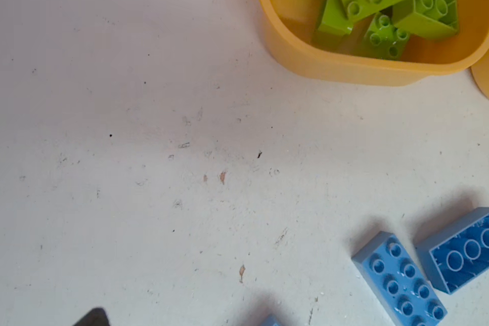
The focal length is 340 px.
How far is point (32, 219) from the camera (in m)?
0.223
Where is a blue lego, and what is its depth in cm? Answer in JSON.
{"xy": [470, 246], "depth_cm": 24.9}
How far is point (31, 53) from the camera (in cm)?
24.0
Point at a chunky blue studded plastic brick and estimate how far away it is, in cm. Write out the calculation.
Location: (392, 274)
Opposite edges: (380, 301), (420, 272)
Size in the image = sqrt((420 - 380)^2 + (301 - 272)^2) = 49 px
Actual size: about 3.3 cm
Depth = focal length * actual size / size in the image = 340 * 3.3 / 49 = 22.9 cm
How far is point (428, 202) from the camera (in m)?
0.267
